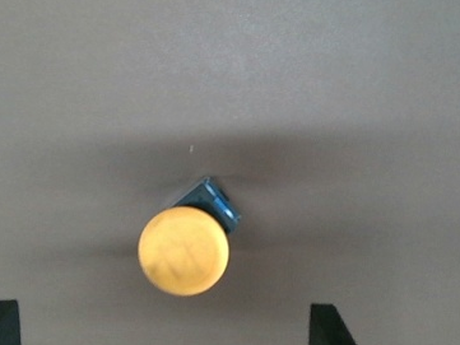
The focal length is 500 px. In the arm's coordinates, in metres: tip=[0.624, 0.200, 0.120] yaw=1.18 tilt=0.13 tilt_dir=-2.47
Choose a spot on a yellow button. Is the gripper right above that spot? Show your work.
Yellow button: pixel (182, 243)
Going straight down, the gripper lands at: (188, 271)
Gap right in the image: about -0.002 m
Gap up in the image: about 0.012 m
Image right, in the arm's axes = (cos(yaw), sin(yaw)) = (cos(1.18), sin(1.18)) = (0.381, 0.925)
Image up, in the arm's axes = (-sin(yaw), cos(yaw)) = (-0.925, 0.381)
Move = gap right * image right + gap up * image up = -0.002 * (0.381, 0.925) + 0.012 * (-0.925, 0.381) = (-0.012, 0.003) m
Target = tip + move = (0.624, 0.200) + (-0.012, 0.003) = (0.612, 0.203) m
Distance to move = sqrt((-0.012)^2 + 0.003^2) = 0.012 m
Lined up (within 0.02 m)? 0.012 < 0.02, so yes
